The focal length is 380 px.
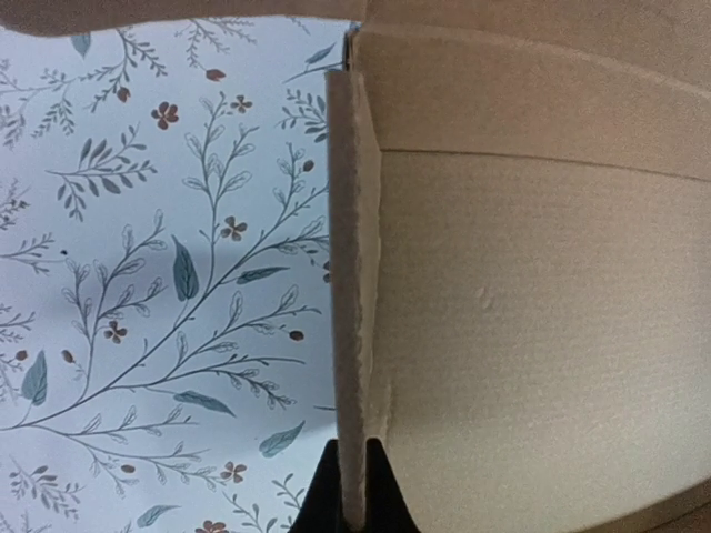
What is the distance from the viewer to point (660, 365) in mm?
128

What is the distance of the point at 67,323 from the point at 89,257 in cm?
3.9

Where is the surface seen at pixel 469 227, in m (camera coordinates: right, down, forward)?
(0.036, -0.011, 0.113)

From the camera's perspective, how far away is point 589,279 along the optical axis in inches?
4.66

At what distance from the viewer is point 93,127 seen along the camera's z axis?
6.82 inches

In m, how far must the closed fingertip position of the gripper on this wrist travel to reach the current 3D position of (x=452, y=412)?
0.041

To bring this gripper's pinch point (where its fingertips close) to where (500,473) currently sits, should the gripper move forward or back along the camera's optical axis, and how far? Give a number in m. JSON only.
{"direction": "forward", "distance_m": 0.026}

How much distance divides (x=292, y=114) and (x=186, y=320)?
13.5 cm

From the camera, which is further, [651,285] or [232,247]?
[232,247]

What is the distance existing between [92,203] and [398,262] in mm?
169

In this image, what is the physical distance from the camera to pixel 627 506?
13.5 centimetres

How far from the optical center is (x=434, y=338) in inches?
4.55

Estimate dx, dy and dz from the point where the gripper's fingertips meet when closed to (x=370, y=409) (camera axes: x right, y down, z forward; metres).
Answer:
(0.006, -0.005, 0.022)

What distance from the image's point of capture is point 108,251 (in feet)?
0.573

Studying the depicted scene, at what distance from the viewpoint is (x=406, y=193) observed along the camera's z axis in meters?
0.112

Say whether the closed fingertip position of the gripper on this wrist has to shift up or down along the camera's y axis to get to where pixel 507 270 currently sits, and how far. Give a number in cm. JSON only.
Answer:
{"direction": "up", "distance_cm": 5.0}

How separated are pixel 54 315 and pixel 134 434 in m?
0.079

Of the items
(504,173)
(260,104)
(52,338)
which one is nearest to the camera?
(504,173)

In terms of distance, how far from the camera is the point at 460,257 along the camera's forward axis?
11.4 cm

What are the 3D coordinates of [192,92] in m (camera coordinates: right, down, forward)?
(-0.094, -0.099, 0.195)

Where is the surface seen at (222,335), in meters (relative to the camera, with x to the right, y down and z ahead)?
(-0.070, 0.041, 0.195)

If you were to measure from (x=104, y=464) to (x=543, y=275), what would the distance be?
0.237 meters

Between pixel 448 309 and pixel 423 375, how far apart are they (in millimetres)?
23

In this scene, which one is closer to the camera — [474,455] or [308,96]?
[474,455]

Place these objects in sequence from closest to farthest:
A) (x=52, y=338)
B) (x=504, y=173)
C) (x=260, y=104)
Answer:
(x=504, y=173) < (x=52, y=338) < (x=260, y=104)

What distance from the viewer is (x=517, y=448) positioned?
118mm

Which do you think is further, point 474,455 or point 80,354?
point 80,354
